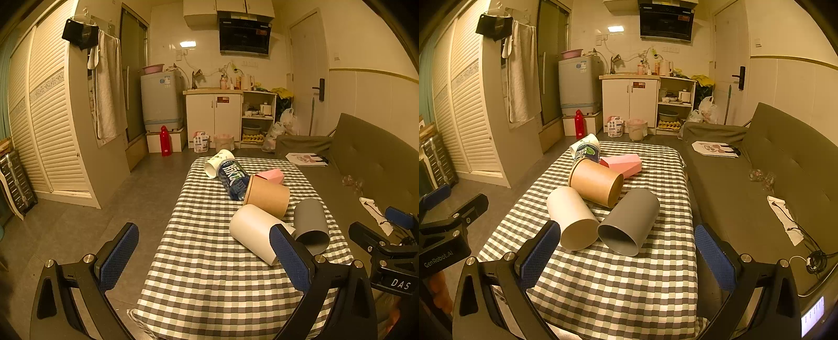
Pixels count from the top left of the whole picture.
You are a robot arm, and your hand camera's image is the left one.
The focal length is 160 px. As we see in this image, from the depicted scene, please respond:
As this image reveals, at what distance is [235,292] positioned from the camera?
0.630 feet

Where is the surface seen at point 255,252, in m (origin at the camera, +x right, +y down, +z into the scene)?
(0.084, 0.121, 0.234)

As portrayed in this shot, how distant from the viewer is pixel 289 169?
0.530 m

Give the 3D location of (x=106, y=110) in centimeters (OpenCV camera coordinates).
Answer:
(-78.5, -55.3, 104.4)

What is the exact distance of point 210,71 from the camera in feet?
6.583

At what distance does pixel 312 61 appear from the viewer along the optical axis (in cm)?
118.0

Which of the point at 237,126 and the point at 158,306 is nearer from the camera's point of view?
the point at 158,306

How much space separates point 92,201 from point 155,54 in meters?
2.279

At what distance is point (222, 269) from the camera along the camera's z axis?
231 millimetres

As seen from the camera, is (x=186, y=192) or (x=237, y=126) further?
(x=237, y=126)

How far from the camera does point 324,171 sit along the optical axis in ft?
3.005

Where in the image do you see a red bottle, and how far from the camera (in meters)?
(165, 140), 1.957 meters

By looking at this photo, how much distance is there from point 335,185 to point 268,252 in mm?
928

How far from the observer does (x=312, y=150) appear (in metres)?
1.145

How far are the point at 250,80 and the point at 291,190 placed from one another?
2.018 meters

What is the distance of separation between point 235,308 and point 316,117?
1953 mm

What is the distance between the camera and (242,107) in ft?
6.746

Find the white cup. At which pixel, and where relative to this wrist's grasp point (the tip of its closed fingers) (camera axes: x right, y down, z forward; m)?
[255, 232], offset (0.080, 0.048, 0.100)
